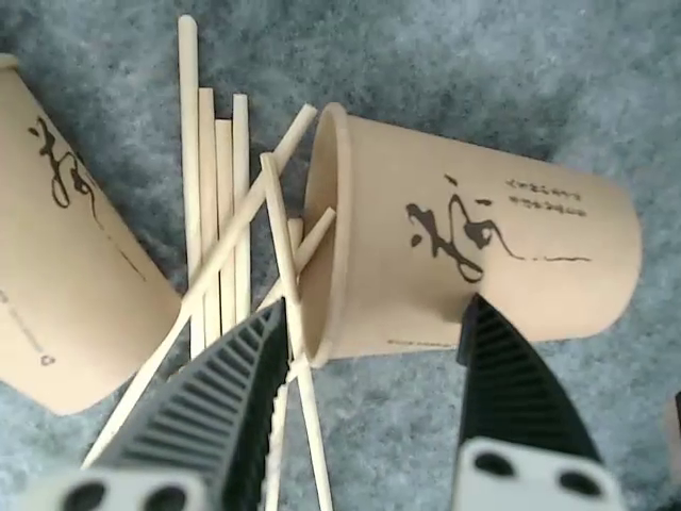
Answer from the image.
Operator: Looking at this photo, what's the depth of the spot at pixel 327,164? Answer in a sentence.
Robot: In camera coordinates, the spot at pixel 327,164 has a depth of 15.0 centimeters.
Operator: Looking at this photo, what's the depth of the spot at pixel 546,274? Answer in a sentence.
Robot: In camera coordinates, the spot at pixel 546,274 has a depth of 14.5 centimeters.
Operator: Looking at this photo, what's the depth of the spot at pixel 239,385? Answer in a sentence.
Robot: In camera coordinates, the spot at pixel 239,385 has a depth of 9.7 centimeters.
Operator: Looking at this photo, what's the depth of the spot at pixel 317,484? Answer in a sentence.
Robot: In camera coordinates, the spot at pixel 317,484 has a depth of 22.4 centimeters.
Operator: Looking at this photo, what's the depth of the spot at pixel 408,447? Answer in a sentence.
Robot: In camera coordinates, the spot at pixel 408,447 has a depth of 21.6 centimeters.
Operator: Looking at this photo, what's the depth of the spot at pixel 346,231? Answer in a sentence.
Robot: In camera coordinates, the spot at pixel 346,231 has a depth of 11.6 centimeters.
